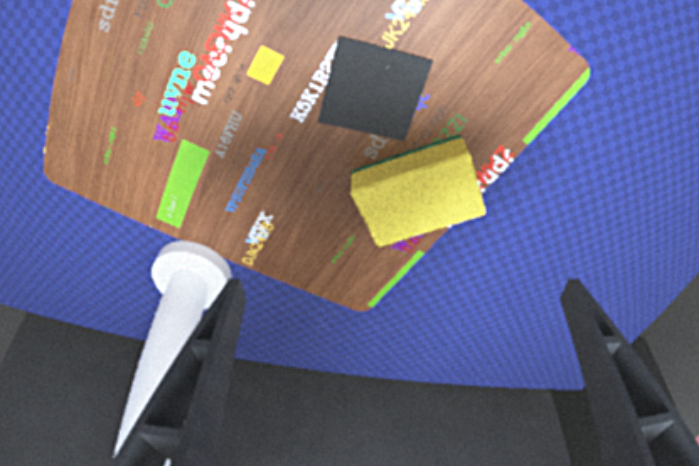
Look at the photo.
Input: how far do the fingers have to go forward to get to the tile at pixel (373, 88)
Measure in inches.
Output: 9.2 in
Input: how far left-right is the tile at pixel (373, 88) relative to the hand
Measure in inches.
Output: left by 0.5 in
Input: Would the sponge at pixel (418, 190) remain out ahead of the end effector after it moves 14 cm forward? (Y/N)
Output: Y
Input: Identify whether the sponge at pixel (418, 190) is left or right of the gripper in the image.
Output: right
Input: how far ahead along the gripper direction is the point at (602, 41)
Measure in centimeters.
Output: 24.6 cm
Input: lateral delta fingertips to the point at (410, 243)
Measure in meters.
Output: right by 0.024 m
